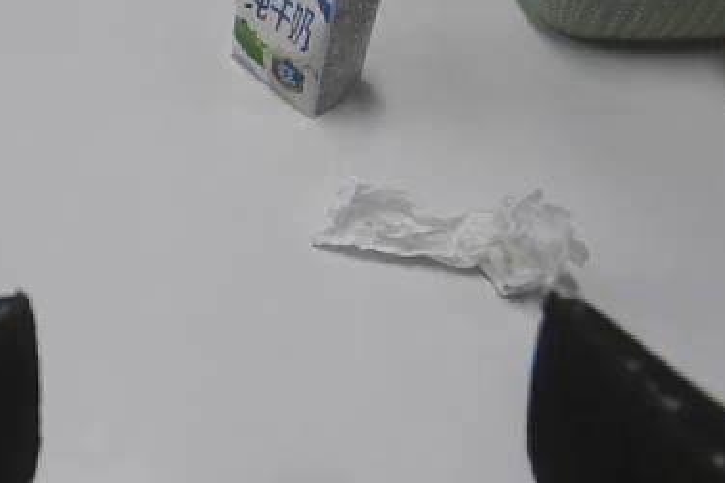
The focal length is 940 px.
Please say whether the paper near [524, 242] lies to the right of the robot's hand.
yes
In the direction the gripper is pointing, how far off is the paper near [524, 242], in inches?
Approx. 9.3 in.
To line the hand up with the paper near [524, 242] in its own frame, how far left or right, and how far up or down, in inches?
Right 4.0 in; down 4.4 in.
